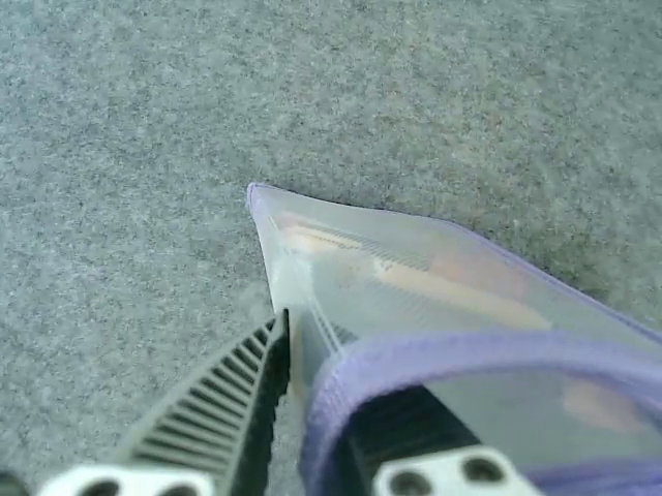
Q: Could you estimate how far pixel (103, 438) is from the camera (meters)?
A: 0.271m.
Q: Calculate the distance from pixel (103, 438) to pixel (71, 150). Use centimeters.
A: 17.9cm.
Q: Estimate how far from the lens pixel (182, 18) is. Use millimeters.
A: 319mm.
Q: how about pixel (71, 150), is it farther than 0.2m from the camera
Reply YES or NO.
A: YES.
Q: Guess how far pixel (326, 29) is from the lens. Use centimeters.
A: 32.1cm.
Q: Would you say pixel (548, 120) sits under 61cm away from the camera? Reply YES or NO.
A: YES.
